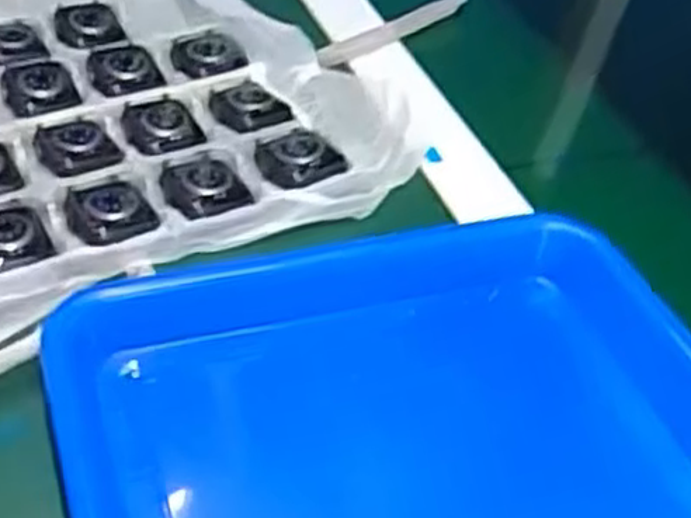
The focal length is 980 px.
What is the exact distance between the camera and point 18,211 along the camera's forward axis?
1.455 feet

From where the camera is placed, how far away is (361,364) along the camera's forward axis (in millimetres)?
428

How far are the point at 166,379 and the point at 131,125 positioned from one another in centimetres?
16.6

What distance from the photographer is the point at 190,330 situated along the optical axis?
0.404 m

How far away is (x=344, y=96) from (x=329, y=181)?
2.77 inches

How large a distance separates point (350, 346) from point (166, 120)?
0.169 metres

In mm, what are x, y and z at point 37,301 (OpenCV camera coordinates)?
(-132, 18, 406)

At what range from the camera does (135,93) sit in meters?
0.523

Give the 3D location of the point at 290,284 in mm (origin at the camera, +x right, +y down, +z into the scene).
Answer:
(-25, 11, 418)

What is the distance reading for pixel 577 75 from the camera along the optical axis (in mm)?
1096

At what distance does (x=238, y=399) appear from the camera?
41.4 cm

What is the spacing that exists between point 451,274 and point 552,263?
45 millimetres

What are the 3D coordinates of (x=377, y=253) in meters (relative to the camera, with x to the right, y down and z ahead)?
(0.012, -0.002, 0.430)

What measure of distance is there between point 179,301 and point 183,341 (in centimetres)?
1.7

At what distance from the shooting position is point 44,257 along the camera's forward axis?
1.378 feet

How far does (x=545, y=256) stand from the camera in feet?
1.472

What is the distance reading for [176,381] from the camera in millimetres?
404
